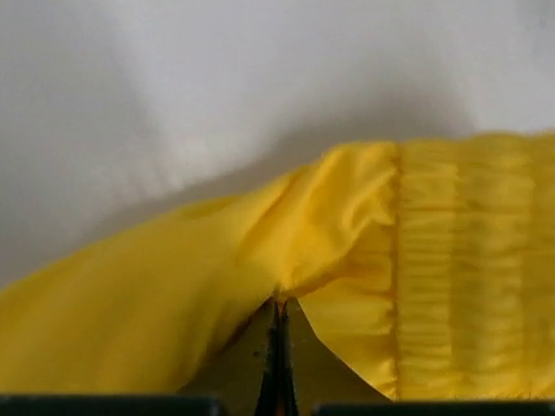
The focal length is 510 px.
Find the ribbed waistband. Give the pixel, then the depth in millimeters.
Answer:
(488, 264), 143 millimeters

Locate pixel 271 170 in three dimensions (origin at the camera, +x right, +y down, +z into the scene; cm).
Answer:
(-0.2, -1.0, 14.9)

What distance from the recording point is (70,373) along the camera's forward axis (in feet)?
0.363

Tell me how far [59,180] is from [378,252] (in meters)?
0.086

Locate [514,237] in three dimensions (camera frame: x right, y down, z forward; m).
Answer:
(0.067, 0.008, 0.144)

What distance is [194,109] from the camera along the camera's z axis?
0.135 m

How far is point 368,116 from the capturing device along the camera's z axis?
16.5cm

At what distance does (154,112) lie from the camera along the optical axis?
0.130 meters

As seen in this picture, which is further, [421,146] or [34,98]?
[421,146]

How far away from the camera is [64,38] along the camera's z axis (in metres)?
0.118

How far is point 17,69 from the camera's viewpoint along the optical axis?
0.374ft

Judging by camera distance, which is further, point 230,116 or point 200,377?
point 230,116

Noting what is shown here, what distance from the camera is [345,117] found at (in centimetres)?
16.1

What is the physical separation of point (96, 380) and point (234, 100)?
7.9 cm

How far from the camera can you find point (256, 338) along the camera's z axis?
4.16 inches

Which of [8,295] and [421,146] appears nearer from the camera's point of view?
[8,295]

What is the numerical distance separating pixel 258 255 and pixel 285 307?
0.61 inches

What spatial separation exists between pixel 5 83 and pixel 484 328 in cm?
13.6
